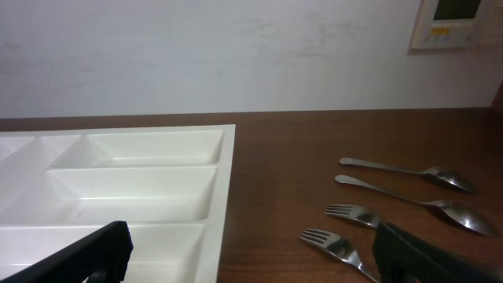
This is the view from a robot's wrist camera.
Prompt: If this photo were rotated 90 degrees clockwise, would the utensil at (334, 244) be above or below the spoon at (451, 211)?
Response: above

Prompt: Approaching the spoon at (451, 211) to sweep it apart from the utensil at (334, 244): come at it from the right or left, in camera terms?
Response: left

